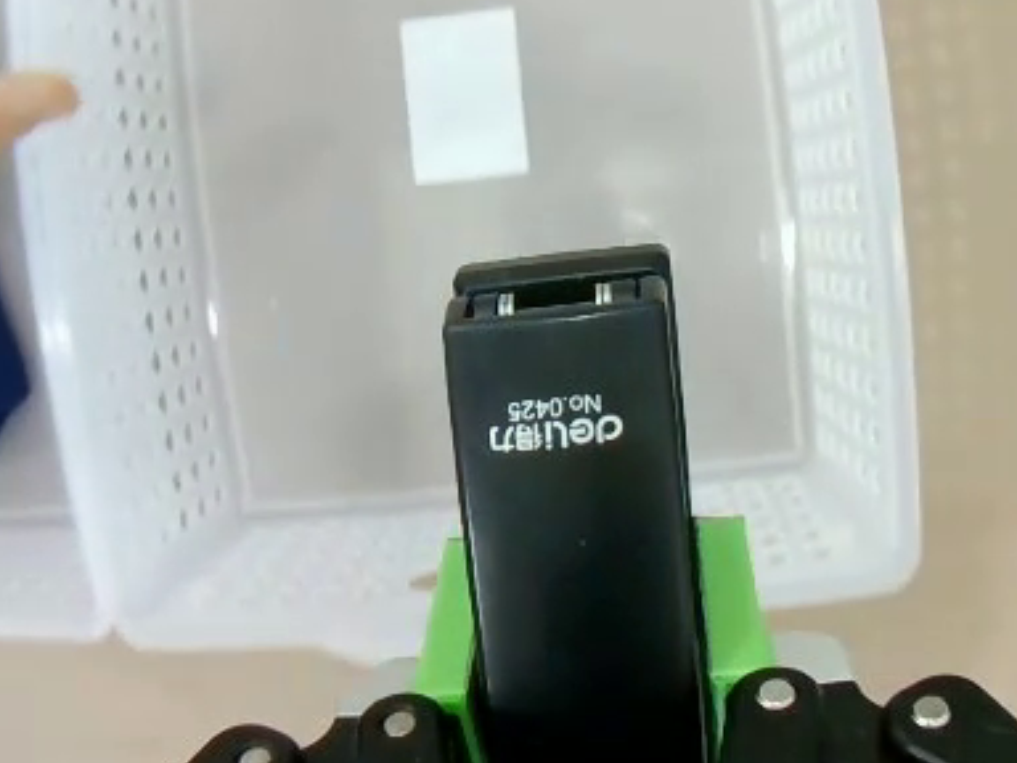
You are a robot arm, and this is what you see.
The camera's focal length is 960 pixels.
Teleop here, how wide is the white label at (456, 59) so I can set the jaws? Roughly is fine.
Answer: About 4 centimetres.
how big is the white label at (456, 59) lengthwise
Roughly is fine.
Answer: About 5 centimetres.
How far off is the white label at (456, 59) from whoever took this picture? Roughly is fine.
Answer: About 29 centimetres.
